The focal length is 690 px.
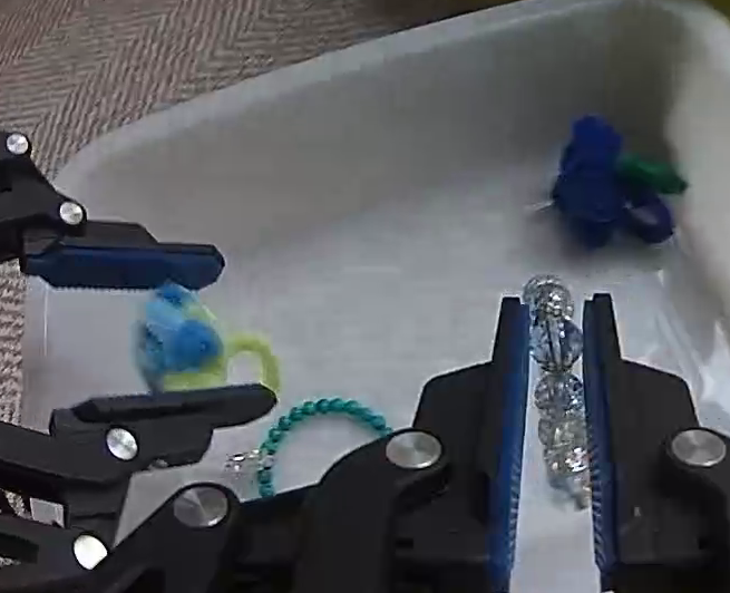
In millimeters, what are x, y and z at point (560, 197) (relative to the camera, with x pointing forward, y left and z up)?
(263, -78, 39)

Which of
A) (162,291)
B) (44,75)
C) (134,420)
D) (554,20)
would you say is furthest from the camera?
(44,75)

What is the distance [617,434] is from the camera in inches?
3.35

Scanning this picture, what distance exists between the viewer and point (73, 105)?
0.390 metres

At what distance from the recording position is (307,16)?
37.4 cm

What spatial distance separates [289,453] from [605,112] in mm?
192

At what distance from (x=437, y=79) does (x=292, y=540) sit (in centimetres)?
21.2

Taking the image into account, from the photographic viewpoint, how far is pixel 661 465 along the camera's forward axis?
7.9 cm

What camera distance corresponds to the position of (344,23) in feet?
1.190

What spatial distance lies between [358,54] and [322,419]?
0.461ft

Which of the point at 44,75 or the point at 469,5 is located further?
the point at 44,75

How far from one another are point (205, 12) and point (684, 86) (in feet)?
0.973

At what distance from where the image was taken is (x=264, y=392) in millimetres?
179

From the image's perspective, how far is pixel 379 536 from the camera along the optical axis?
73mm

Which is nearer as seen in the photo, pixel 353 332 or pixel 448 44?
pixel 448 44

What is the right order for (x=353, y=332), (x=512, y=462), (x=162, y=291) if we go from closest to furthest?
1. (x=512, y=462)
2. (x=162, y=291)
3. (x=353, y=332)

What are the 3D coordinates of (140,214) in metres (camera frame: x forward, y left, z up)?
(0.280, 0.097, 0.030)

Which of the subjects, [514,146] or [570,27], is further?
[514,146]

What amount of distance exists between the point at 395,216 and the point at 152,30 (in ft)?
0.751

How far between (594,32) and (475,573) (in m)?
0.232

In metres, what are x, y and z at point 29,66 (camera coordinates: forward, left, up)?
(0.424, 0.246, 0.142)

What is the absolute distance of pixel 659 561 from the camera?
6.9cm

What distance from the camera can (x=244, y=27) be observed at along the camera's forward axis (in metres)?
0.382
